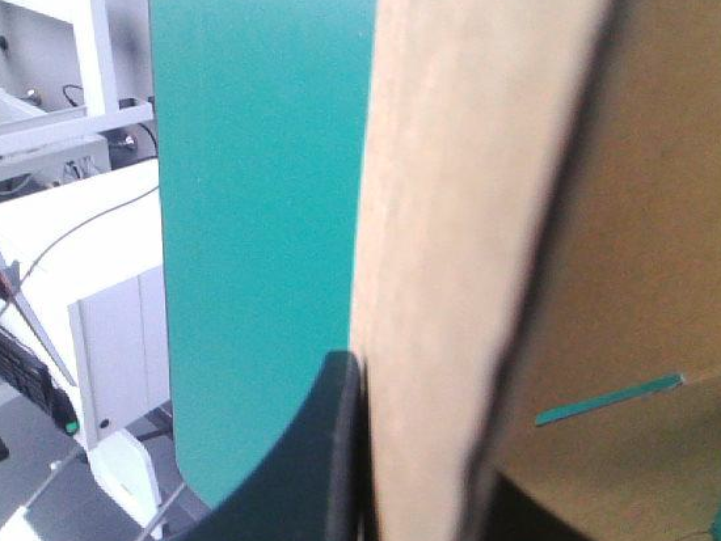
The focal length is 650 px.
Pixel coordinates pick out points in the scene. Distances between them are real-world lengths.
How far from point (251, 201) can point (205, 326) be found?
129 millimetres

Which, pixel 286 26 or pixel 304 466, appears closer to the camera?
pixel 304 466

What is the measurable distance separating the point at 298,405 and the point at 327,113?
20.7 cm

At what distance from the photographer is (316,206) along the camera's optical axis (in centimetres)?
35.0

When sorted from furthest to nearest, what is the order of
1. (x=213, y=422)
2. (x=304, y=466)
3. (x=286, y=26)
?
(x=213, y=422)
(x=286, y=26)
(x=304, y=466)

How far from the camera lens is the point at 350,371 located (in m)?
0.11

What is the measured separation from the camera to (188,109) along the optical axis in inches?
15.01

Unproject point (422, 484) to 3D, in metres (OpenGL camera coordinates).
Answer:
(0.007, -0.025, -0.077)

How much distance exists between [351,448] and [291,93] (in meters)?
0.27

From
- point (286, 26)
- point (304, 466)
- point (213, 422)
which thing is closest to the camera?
point (304, 466)

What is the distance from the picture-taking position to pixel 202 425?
53.3cm

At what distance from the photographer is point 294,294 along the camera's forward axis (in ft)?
1.29

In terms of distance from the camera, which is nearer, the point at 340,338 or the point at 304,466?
the point at 304,466

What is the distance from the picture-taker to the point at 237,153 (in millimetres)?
371

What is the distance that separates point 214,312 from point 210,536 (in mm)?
398

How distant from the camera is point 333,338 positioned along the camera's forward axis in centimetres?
38.6

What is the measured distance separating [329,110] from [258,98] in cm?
4.9

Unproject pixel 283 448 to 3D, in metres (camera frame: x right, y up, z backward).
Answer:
(-0.010, -0.023, -0.086)

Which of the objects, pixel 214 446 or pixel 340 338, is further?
pixel 214 446

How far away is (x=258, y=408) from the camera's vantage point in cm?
46.9

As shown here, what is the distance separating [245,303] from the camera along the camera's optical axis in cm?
42.8

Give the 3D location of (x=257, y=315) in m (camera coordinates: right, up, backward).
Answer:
(-0.067, -0.029, -0.425)

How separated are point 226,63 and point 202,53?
1.9 cm
